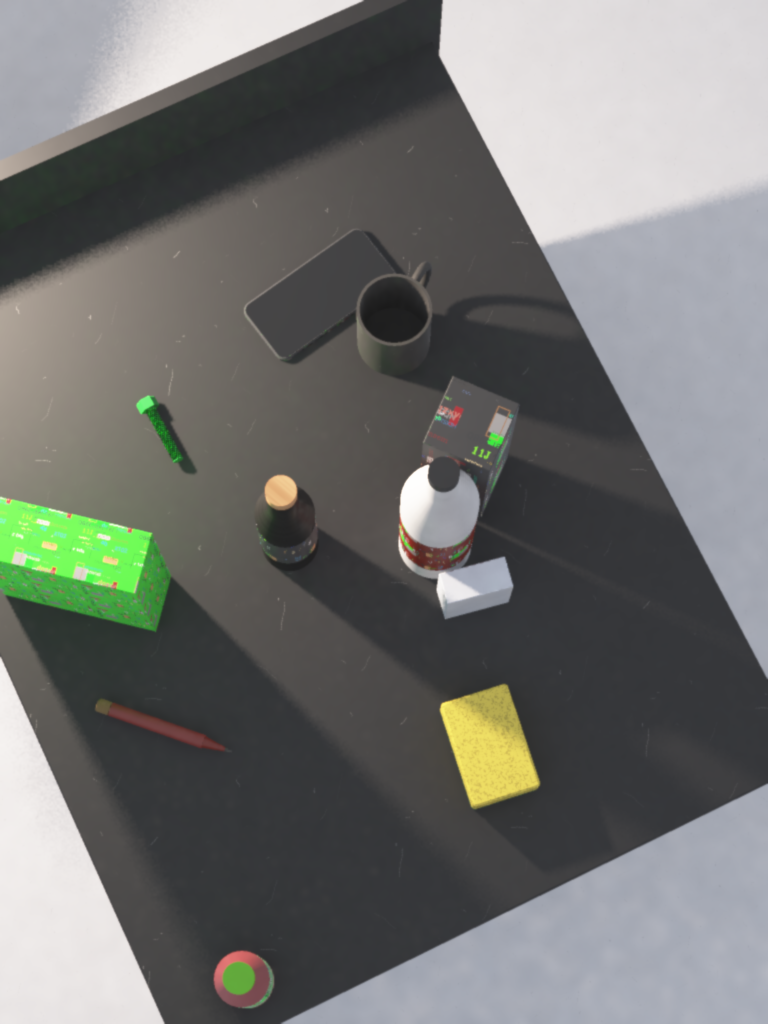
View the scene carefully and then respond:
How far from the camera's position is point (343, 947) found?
2200 mm

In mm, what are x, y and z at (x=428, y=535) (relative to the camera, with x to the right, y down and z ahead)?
(43, 23, 2103)

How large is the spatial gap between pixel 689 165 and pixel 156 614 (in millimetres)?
1416

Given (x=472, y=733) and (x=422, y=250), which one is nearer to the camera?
(x=472, y=733)

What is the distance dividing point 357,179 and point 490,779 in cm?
67.3

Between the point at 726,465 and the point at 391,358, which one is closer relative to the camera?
the point at 391,358

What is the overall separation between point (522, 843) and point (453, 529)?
0.353 meters

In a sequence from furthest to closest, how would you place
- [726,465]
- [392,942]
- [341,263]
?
[726,465] > [341,263] > [392,942]

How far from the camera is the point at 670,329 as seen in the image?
10.657ft

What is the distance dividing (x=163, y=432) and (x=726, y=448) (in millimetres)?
1161

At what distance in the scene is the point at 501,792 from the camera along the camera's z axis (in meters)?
2.201

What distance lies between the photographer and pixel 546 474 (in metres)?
2.313

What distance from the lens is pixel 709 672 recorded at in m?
2.265

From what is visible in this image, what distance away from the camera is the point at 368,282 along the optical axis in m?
2.353

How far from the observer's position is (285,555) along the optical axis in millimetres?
2212

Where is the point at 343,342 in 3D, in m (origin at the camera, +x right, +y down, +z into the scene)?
(-0.043, -0.182, 2.346)

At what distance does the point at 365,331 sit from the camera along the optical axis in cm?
223.9
